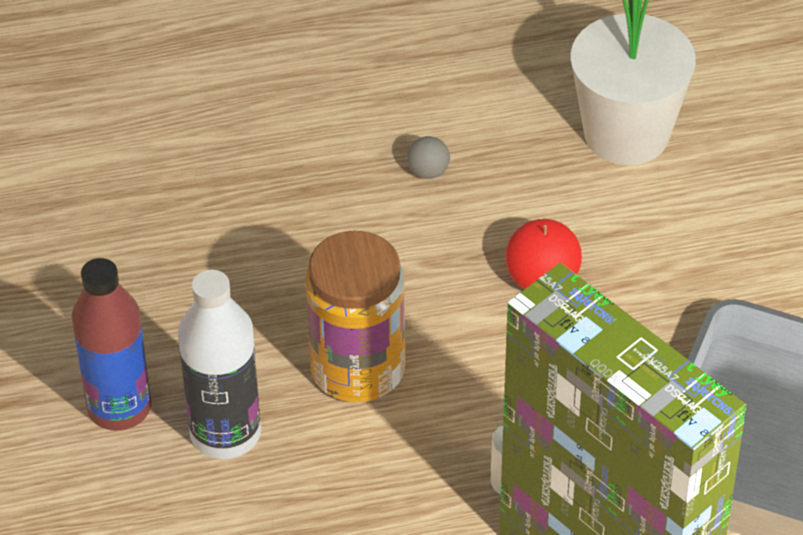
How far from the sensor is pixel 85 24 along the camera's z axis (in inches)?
102.64

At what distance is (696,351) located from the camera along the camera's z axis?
2.28 m

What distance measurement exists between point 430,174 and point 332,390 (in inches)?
10.30

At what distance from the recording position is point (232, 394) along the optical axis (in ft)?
7.23

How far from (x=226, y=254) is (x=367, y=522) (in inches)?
12.71

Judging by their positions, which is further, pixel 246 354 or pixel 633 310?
pixel 633 310

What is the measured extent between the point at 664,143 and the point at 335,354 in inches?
16.55

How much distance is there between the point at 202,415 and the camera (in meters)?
2.23

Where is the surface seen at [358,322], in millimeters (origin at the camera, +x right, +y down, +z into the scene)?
(-36, 46, 2215)

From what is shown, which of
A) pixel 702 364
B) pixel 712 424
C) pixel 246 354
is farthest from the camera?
pixel 702 364

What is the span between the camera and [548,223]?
2.36 metres

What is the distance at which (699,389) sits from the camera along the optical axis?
1.92 meters

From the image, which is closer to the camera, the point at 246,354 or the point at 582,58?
the point at 246,354

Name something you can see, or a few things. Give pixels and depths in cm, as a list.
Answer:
- bottle [219, 370]: 217.6 cm
- jar [355, 316]: 221.0 cm

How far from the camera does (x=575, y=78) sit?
7.963 feet

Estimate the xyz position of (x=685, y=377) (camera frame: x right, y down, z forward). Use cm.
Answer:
(20.6, 8.0, 193.1)

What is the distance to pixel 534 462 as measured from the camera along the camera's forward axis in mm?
2092

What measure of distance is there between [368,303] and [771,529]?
0.38 m
